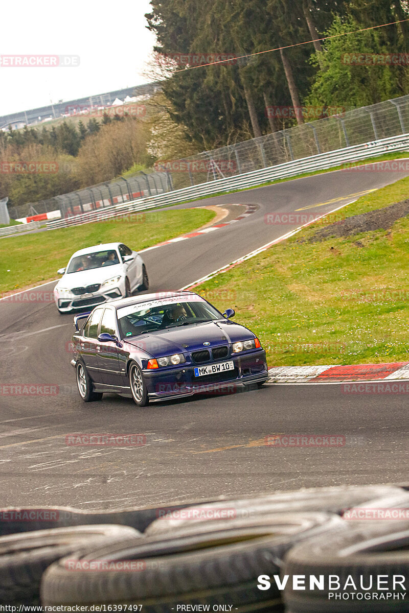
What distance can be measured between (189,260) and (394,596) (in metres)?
43.4

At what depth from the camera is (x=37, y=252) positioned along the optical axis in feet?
251

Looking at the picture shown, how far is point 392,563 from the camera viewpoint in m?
4.43

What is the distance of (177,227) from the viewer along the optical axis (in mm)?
67937

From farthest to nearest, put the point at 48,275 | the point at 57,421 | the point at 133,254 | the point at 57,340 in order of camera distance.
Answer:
the point at 48,275
the point at 133,254
the point at 57,340
the point at 57,421

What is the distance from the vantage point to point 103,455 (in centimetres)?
1475

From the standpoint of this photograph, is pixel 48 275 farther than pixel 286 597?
Yes

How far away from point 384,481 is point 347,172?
62.9m

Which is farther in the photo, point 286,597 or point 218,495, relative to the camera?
point 218,495

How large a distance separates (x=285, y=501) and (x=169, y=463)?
7.23 metres

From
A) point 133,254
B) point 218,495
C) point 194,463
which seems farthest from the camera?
point 133,254

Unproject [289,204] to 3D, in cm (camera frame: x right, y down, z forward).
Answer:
(376, -455, 6181)

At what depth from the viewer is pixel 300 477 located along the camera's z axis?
11.2 meters

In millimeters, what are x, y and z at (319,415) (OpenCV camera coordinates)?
(1287, 1212, 15539)

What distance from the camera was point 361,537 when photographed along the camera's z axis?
16.1 ft

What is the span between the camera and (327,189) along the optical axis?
210ft

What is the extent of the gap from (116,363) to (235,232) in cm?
3294

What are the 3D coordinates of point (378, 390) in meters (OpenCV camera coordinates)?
(2.16, 1.04, 17.25)

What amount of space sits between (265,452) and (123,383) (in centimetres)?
817

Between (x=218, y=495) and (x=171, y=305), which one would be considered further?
(x=171, y=305)

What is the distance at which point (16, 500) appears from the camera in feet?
39.9

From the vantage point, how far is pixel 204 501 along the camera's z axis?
663cm

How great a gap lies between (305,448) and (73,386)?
1264 cm
